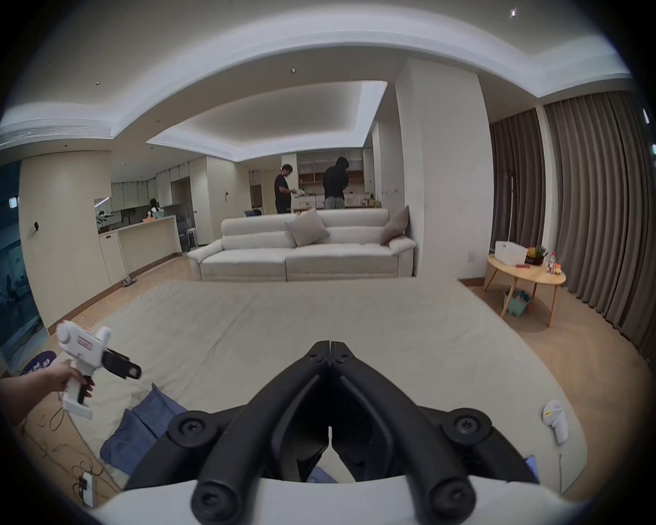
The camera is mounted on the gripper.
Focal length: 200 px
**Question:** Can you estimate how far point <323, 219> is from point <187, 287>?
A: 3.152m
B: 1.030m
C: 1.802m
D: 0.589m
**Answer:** C: 1.802m

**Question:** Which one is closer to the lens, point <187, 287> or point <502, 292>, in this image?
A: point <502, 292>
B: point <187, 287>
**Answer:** B: point <187, 287>

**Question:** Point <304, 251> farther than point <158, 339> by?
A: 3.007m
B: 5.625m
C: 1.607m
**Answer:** C: 1.607m

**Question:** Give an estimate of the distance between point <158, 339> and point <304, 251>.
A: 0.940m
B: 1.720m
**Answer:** B: 1.720m

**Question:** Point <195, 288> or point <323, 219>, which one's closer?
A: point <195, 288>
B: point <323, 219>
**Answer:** A: point <195, 288>

